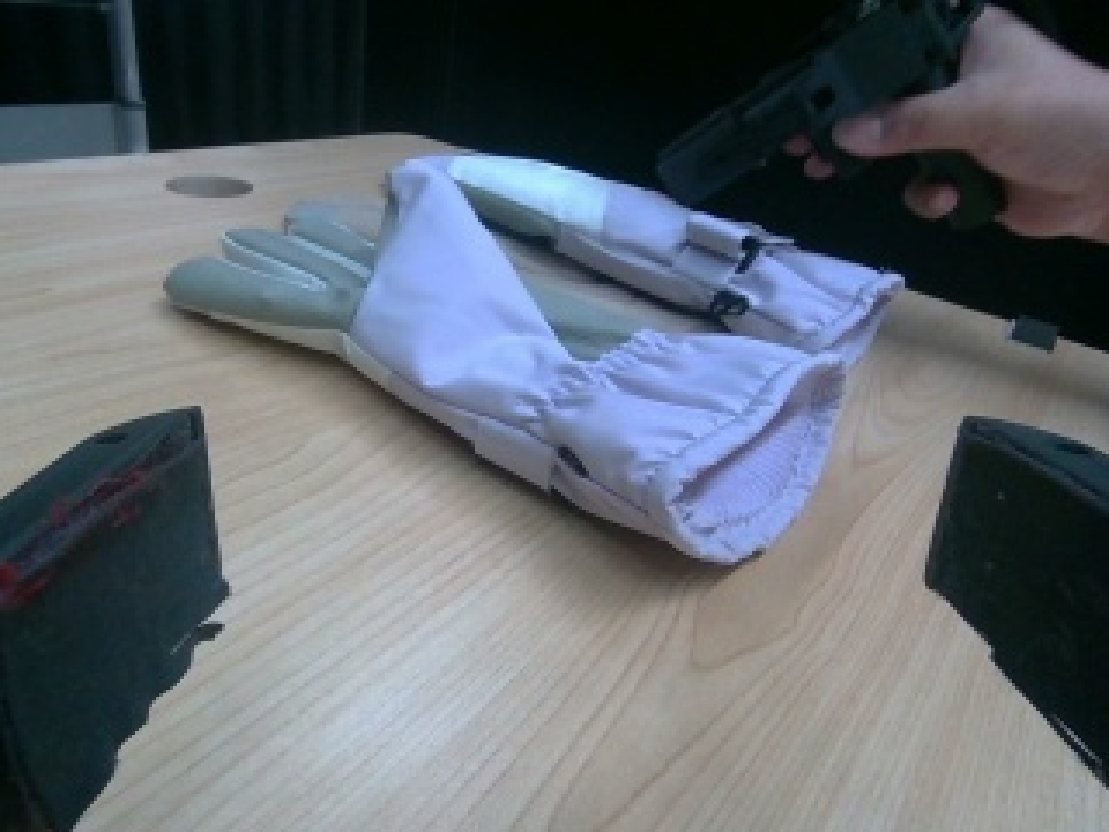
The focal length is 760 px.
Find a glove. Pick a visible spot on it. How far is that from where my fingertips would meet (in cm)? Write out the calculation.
Where the fingertips would meet: at (566, 466), depth ≈ 11.4 cm
Glove: at (802, 299), depth ≈ 31.4 cm
Forward = object depth − fingertip depth = 31.4 − 11.4 = 20.0 cm
Right of the fingertips ≈ 11.6 cm
Down from the fingertips ≈ -5.6 cm
Distance = √(forward² + right² + down²) = √(20.0² + 11.6² + (-5.6)²) = 23.8 cm
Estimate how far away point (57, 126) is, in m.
1.165
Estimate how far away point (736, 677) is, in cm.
17.3
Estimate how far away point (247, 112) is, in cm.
125.0
